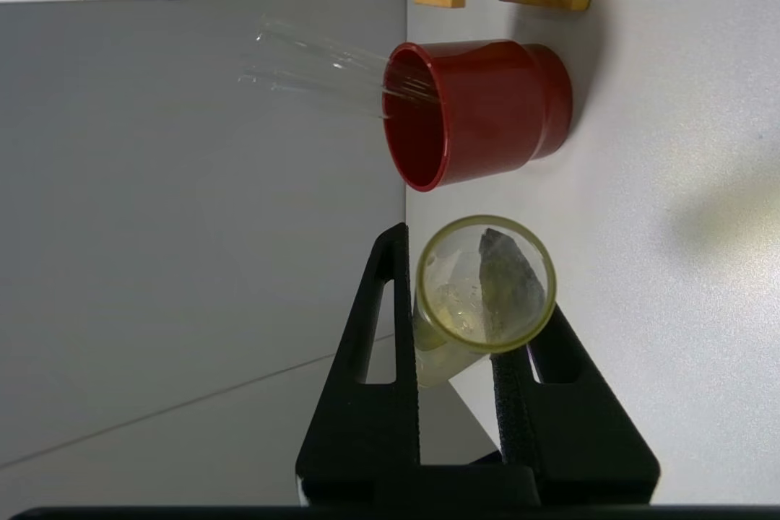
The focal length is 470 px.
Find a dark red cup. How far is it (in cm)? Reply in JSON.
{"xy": [464, 138], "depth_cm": 24.2}
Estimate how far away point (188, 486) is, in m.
0.62
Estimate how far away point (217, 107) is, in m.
0.39
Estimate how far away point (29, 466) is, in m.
0.49
